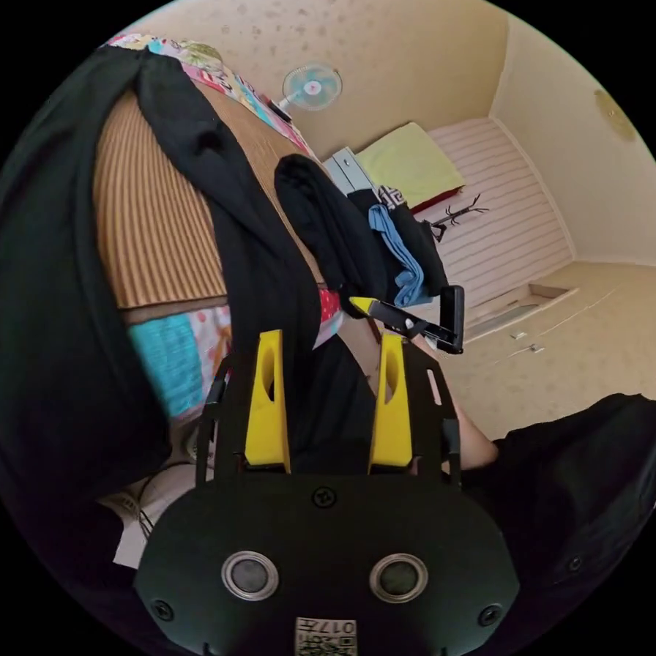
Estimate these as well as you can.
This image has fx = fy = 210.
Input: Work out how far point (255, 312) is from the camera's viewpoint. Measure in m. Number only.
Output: 0.23
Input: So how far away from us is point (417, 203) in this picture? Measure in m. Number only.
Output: 1.85
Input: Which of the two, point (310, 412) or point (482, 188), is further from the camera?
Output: point (482, 188)
